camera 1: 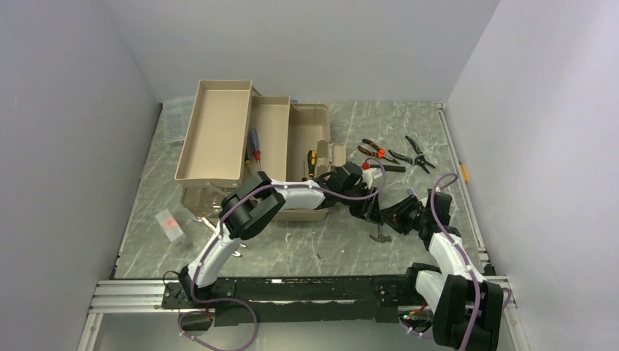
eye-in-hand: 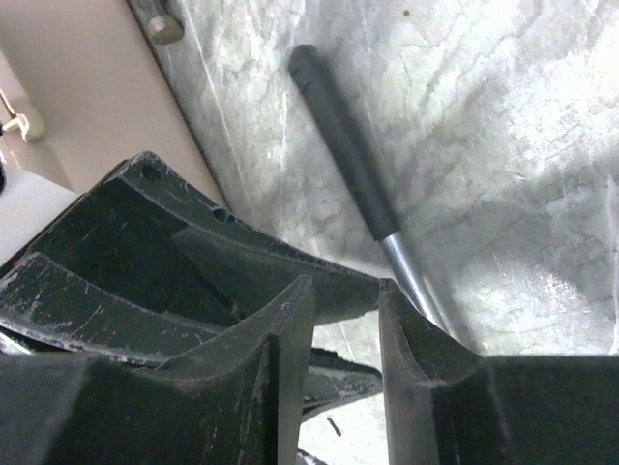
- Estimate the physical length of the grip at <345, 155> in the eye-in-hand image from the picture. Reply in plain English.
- Maybe 3.4 in.
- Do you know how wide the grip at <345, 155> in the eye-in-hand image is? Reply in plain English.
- About 0.6 in across.
